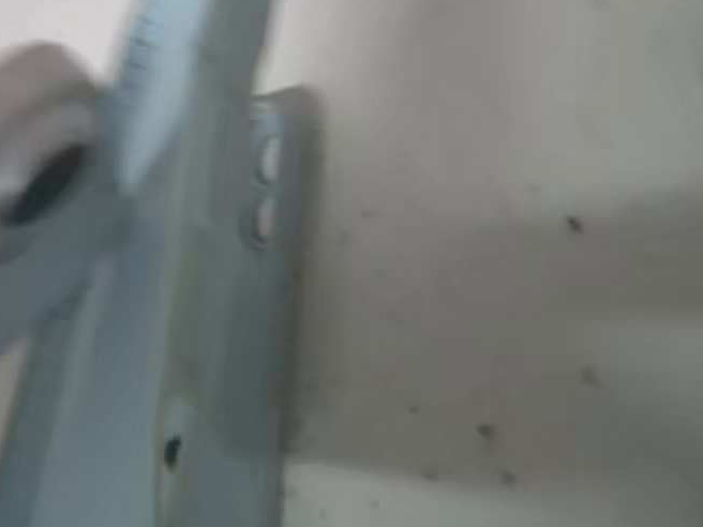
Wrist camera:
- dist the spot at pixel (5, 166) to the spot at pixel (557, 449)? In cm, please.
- 12.8 cm
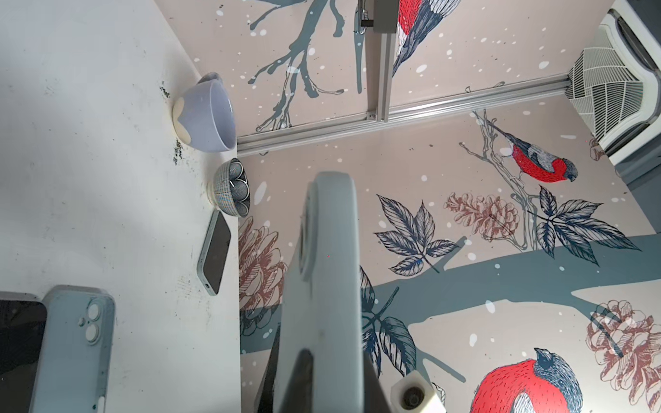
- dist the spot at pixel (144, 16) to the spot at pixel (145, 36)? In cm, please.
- 3.4 cm
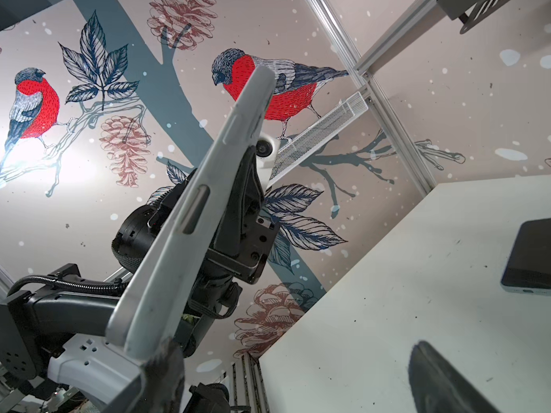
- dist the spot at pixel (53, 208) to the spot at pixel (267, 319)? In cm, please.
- 58.7 cm
